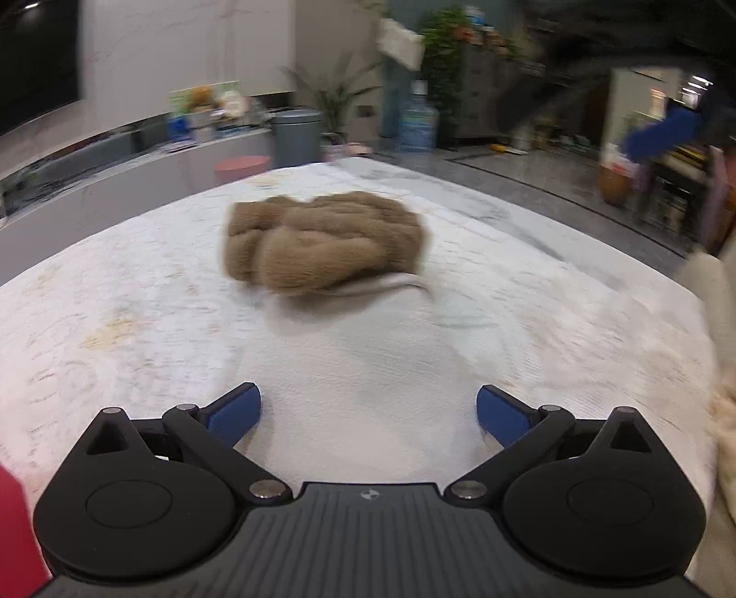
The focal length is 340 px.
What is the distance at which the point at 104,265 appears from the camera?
0.837 ft

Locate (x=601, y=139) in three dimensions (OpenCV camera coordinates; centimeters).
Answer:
(344.3, -251.0, 377.2)

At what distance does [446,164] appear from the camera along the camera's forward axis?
205.2 centimetres

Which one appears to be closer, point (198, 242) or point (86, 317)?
point (86, 317)

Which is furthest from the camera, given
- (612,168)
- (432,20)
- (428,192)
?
(432,20)

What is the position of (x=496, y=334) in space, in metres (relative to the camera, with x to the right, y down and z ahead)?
(0.073, 0.015, 0.188)

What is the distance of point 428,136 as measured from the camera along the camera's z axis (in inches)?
88.43

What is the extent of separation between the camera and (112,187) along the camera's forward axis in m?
1.060

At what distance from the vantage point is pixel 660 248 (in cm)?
134.0

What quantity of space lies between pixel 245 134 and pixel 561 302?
64.37 inches

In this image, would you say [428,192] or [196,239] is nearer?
[196,239]

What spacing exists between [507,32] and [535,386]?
403.0 cm

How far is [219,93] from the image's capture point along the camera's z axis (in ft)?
4.434

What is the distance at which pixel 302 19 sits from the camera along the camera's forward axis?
1.415 meters

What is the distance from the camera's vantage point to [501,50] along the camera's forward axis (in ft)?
7.318

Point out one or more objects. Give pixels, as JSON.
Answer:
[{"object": "cream cushion", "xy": [717, 368]}, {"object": "fluffy brown soft garment", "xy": [322, 244]}]

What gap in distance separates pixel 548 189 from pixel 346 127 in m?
1.361

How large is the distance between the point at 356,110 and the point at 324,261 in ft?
7.540
